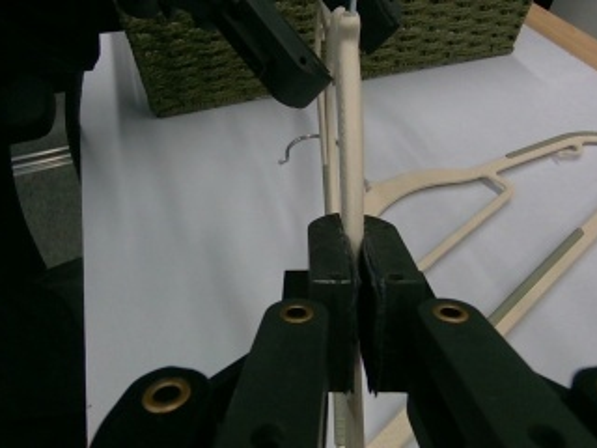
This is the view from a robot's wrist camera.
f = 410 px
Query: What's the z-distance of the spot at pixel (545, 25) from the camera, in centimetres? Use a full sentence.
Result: The camera sees the spot at pixel (545, 25) at a depth of 49.0 centimetres.
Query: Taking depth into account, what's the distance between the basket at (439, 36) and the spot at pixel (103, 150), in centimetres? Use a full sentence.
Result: Taking depth into account, the basket at (439, 36) and the spot at pixel (103, 150) are 31.7 centimetres apart.
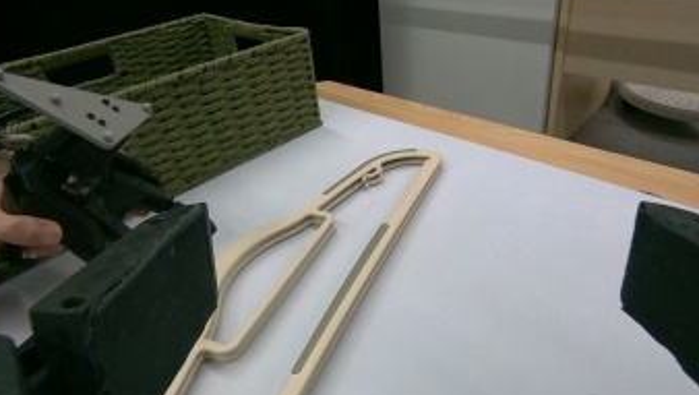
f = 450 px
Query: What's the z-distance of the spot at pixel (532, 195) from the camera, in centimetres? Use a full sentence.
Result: The camera sees the spot at pixel (532, 195) at a depth of 40.0 centimetres.
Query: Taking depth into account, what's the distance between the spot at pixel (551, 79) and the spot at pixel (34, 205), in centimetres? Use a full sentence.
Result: Taking depth into account, the spot at pixel (551, 79) and the spot at pixel (34, 205) are 145.5 centimetres apart.
